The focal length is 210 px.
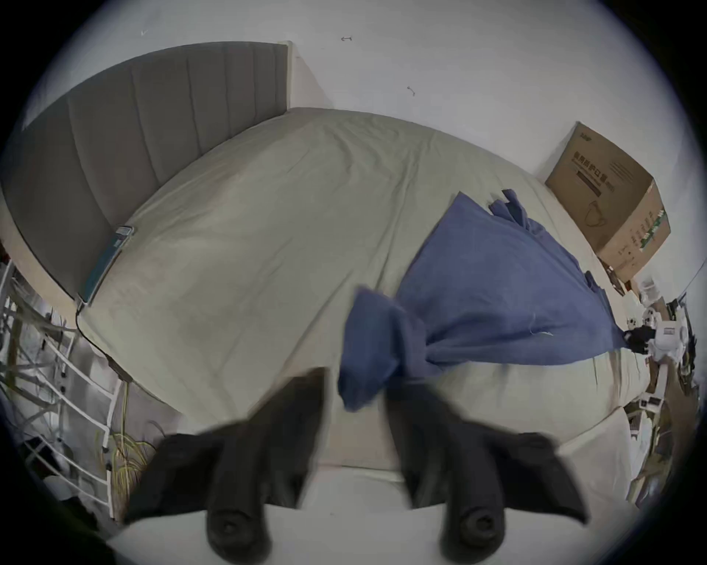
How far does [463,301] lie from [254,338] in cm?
23.0

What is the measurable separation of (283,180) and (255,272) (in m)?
0.208

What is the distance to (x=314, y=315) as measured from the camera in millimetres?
199

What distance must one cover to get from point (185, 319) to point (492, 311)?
35.5 centimetres

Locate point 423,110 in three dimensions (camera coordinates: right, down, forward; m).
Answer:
(0.330, -0.824, 0.738)

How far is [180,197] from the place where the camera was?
0.943 feet

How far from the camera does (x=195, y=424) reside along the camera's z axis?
0.121m

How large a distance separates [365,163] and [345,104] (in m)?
0.723

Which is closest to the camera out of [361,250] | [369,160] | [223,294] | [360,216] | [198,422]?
[198,422]

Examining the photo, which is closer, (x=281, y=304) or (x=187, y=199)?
(x=281, y=304)

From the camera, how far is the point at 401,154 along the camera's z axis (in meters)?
0.472

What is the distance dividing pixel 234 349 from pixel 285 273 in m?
0.097

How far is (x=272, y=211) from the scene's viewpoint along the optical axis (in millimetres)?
280

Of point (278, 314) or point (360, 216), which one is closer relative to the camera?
point (278, 314)

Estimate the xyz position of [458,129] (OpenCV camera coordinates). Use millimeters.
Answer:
(518, -762, 768)

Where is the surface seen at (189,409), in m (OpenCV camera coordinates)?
(-0.148, 0.113, 0.127)

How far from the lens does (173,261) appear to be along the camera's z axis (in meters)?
0.209

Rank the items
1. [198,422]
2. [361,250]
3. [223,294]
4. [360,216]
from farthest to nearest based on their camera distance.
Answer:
[360,216], [361,250], [223,294], [198,422]

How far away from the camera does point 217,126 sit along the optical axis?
416mm

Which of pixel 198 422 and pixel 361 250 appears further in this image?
pixel 361 250

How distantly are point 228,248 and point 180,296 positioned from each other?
0.279 feet

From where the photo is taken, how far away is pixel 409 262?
0.838 ft

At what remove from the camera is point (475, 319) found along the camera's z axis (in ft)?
0.709
